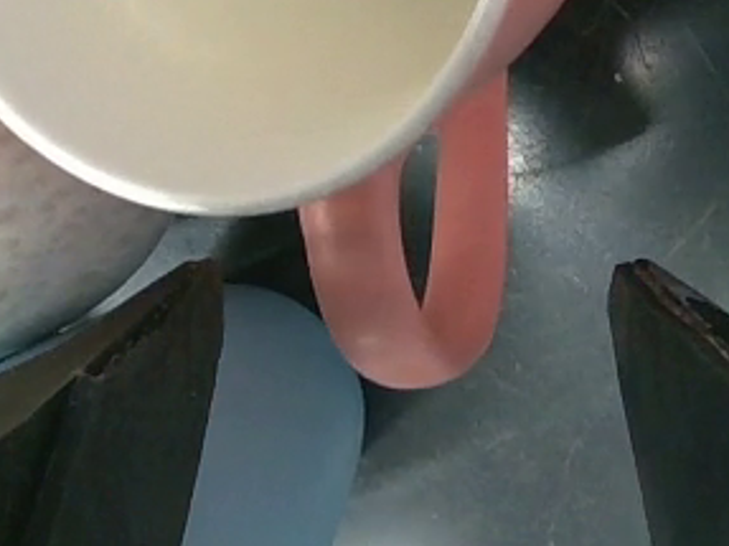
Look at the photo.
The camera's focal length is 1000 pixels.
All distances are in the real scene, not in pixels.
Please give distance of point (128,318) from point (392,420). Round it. Looks like 13 cm.
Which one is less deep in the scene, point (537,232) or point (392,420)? Point (537,232), it seems.
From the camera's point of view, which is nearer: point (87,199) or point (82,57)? Point (82,57), I think.
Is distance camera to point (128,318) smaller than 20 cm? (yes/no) Yes.
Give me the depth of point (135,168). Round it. Estimated at 12 cm.
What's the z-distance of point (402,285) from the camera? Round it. 14 cm or so.
